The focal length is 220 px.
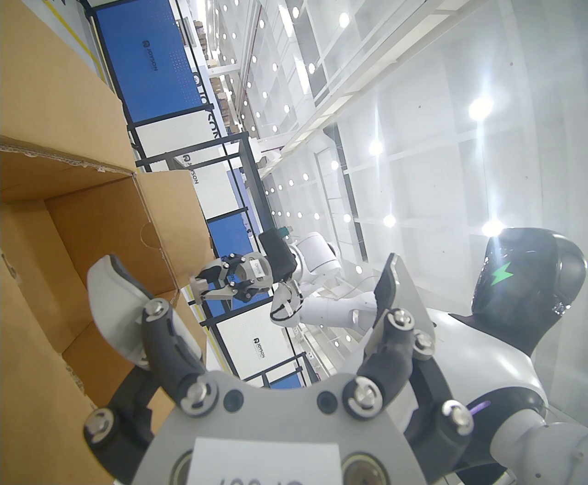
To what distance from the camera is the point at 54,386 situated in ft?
0.350

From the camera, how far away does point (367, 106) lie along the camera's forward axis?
4796 mm

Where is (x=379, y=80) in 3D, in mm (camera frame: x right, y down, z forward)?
(2027, -3407, 4334)

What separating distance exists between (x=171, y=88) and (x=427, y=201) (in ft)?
15.268

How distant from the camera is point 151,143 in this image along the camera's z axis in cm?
265.3

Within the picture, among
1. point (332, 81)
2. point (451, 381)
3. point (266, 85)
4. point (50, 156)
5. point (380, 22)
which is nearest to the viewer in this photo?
point (50, 156)

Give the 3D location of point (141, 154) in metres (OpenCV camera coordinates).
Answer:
(-1.722, -1.138, 2.647)

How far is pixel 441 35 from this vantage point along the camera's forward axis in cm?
308.8

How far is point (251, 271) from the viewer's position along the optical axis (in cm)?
39.1

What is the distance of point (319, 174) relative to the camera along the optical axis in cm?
670.3

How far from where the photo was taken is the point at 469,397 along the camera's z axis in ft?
0.995

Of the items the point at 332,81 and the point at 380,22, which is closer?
the point at 380,22

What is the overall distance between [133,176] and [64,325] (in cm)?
25.6

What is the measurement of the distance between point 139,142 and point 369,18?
4541mm

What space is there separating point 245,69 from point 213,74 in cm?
109.0

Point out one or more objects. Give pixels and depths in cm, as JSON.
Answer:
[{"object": "box wall", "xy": [91, 220], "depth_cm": 36.4}]

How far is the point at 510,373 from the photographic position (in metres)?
0.308

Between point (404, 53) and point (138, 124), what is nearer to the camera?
point (138, 124)
